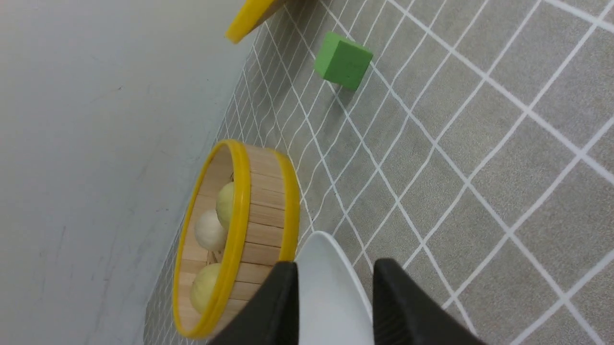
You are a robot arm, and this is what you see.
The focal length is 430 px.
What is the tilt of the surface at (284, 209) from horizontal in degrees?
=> 87
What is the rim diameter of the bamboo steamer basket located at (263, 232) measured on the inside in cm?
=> 21.1
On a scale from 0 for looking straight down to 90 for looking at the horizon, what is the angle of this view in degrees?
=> 65
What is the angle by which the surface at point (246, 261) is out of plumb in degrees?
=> 3
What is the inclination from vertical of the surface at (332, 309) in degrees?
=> 88
